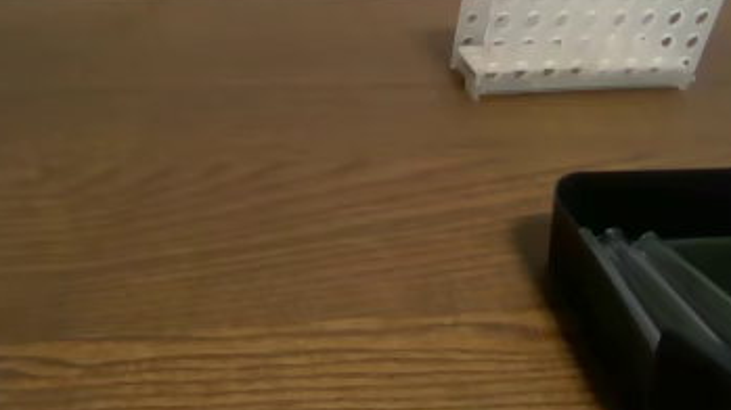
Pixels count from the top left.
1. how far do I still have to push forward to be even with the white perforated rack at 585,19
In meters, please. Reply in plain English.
0.374 metres from the fingertips.
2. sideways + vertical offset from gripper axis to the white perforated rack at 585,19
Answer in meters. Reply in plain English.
The sideways and vertical offset from the gripper's axis to the white perforated rack at 585,19 is 0.173 metres to the right and 0.070 metres down.
